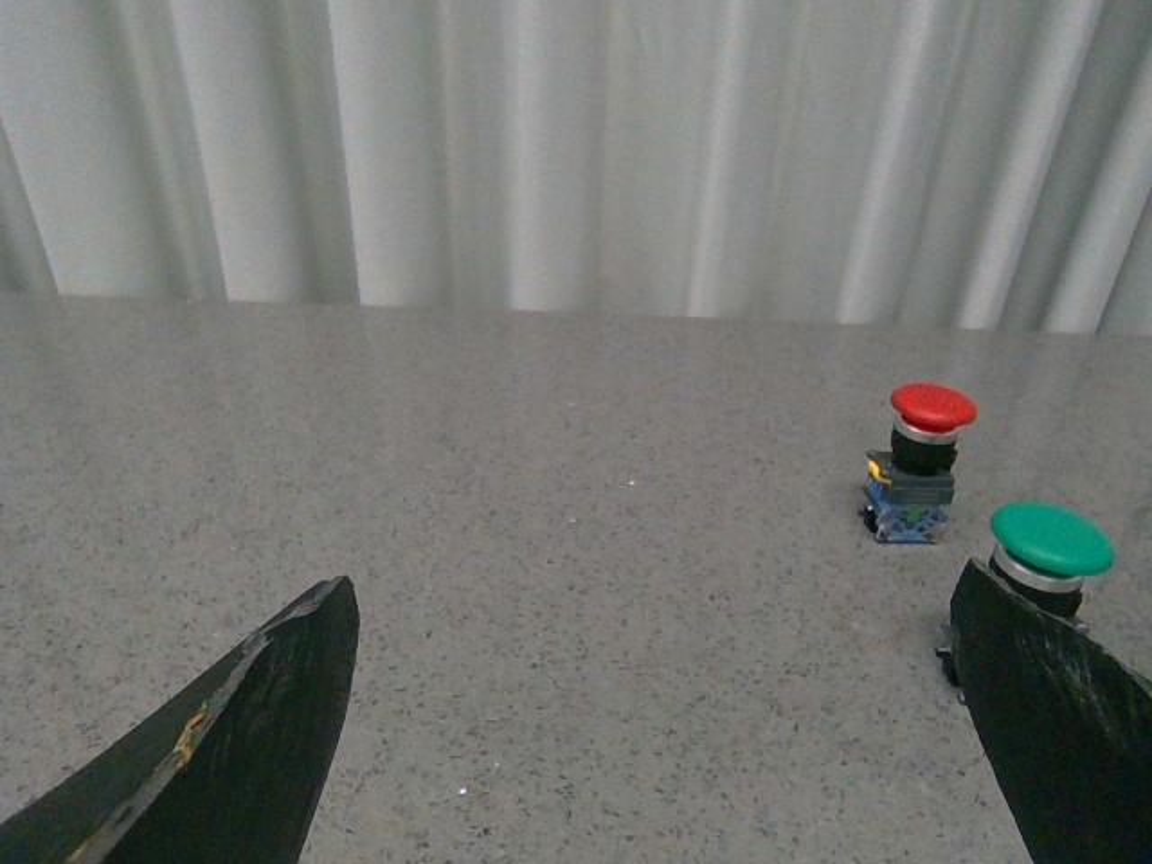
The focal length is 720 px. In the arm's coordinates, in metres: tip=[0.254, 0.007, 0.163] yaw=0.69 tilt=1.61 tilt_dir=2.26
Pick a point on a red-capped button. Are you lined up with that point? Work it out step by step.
Red-capped button: at (938, 409)
Where the gripper would land, going straight down: below the image
Offset right in the image ≈ 0.164 m
Offset up in the image ≈ 0.224 m
Image right, in the arm's axes = (cos(yaw), sin(yaw)) = (cos(0.69), sin(0.69)) = (0.771, 0.637)
Image up, in the arm's axes = (-sin(yaw), cos(yaw)) = (-0.637, 0.771)
Move = offset right × image right + offset up × image up = 0.164 × (0.771, 0.637) + 0.224 × (-0.637, 0.771) = (-0.016, 0.277) m
Goal = tip + move = (0.254, 0.007) + (-0.016, 0.277) = (0.238, 0.284) m
Length of the move = √((-0.016)² + 0.277²) = 0.277 m
Lined up (within 0.02 m)? 0.277 ≥ 0.02, so no
